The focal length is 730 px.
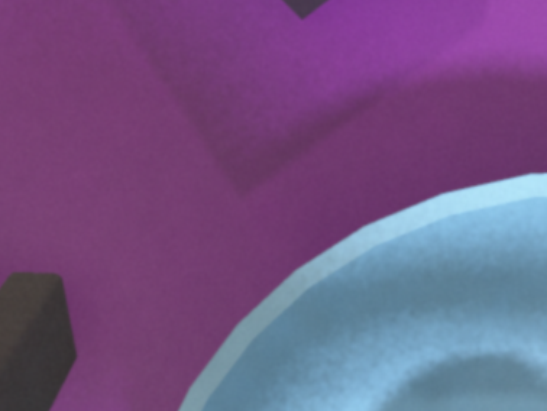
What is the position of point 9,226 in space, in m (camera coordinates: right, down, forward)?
(-0.055, 0.004, 0.158)

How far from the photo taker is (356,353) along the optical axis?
0.124 m

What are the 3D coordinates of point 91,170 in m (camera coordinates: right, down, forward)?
(-0.037, -0.007, 0.153)

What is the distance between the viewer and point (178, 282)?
148mm

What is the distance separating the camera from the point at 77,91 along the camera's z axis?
0.154m

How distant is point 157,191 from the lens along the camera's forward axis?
14.9 cm

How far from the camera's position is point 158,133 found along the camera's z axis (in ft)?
0.488

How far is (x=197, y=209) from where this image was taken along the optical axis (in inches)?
5.77

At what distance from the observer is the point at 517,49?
130mm

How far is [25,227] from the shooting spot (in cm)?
15.7

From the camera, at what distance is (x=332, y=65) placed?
13.9 cm

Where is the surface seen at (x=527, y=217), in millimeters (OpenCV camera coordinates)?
(37, 2, 104)
